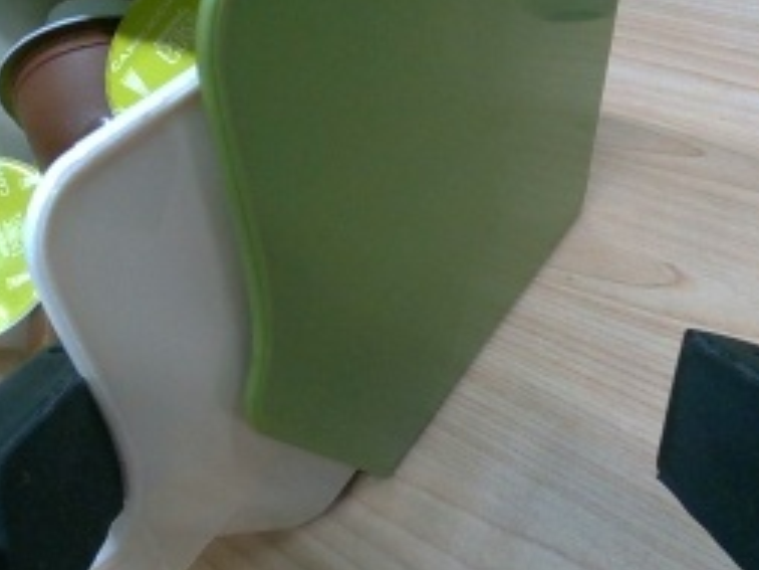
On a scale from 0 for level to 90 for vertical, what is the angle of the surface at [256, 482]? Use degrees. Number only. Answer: 85
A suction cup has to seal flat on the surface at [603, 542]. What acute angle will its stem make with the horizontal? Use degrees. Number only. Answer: 90
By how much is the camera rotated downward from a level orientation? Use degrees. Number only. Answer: 45
